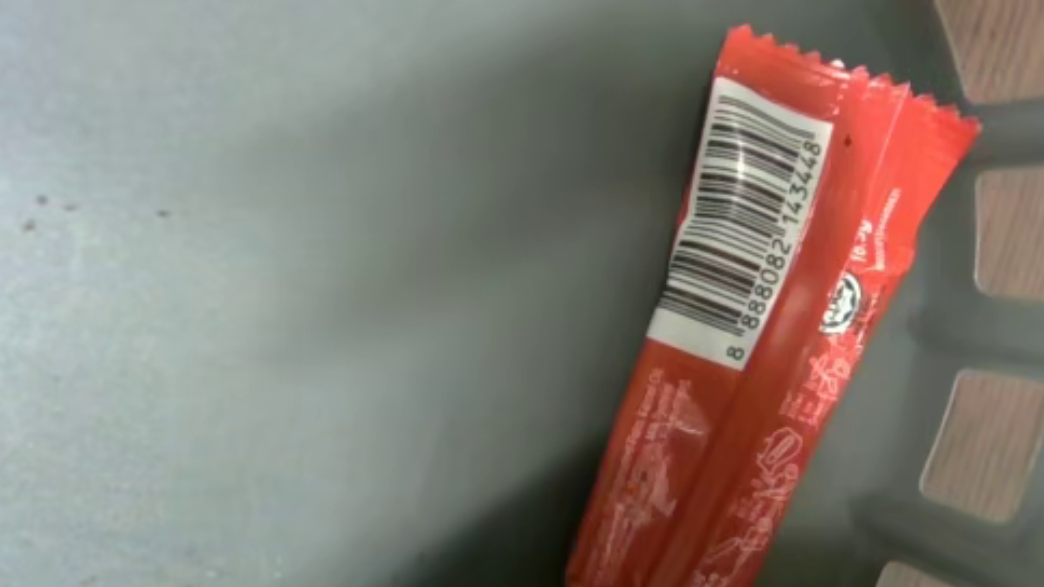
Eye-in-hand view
Do you think the white barcode label is narrow enough for the gripper fingers if they open to 3 centimetres? Answer in JSON.
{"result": true}
Where the red snack packet near (801, 115) currently is, that's where the white barcode label near (762, 152) should go; what's the move in the camera's left/right, up/down and forward/back directions? Measure in cm. Use signs: + is right and down and forward. Answer in JSON.
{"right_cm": 0.5, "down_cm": -0.4, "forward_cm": -0.1}
